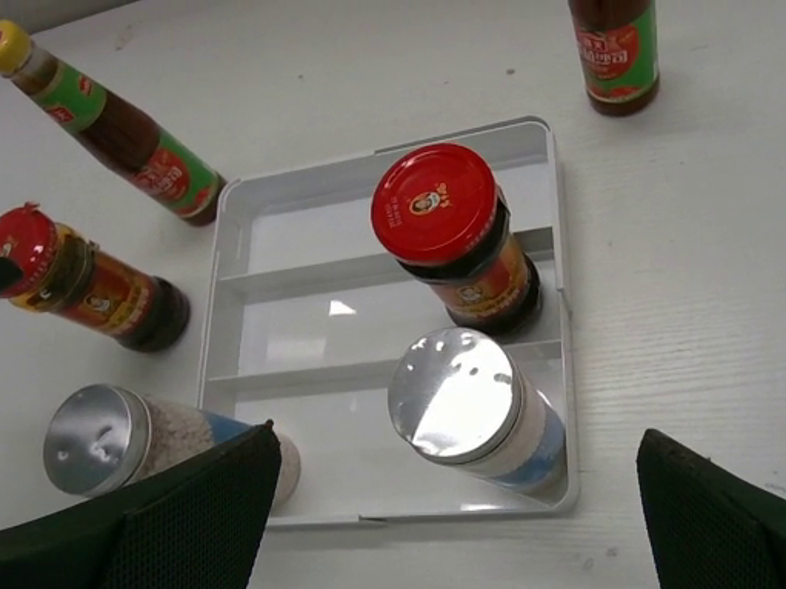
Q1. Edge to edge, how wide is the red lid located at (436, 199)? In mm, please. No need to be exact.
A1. 64

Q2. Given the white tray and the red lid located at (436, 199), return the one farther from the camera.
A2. white tray

